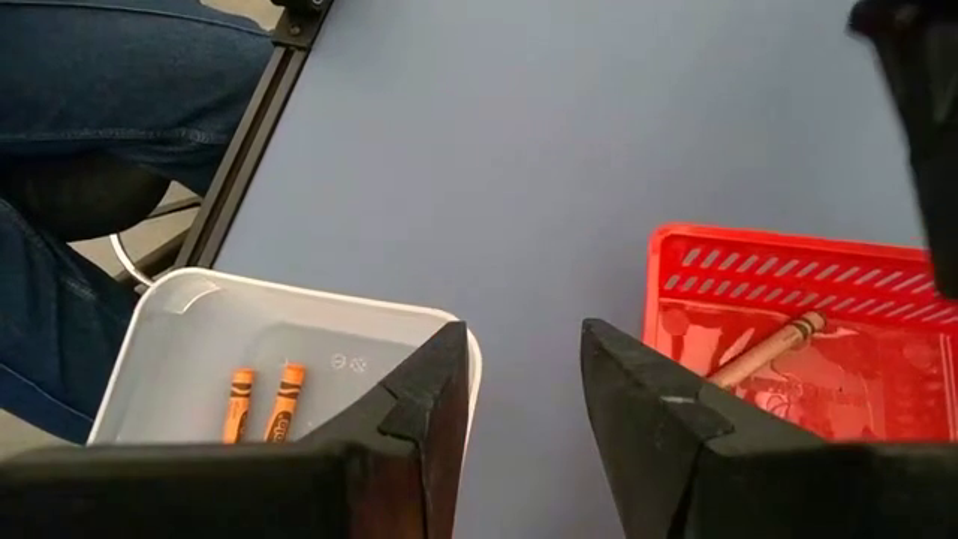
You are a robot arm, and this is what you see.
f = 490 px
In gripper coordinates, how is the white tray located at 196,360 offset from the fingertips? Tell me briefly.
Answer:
Head 13 centimeters left, 5 centimeters down and 8 centimeters forward.
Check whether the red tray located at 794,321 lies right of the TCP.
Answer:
yes
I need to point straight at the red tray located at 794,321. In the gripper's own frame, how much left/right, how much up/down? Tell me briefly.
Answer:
Go 13 centimeters right and 4 centimeters down.
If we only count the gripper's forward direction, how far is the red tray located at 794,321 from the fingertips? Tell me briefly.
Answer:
The red tray located at 794,321: 9 centimeters.
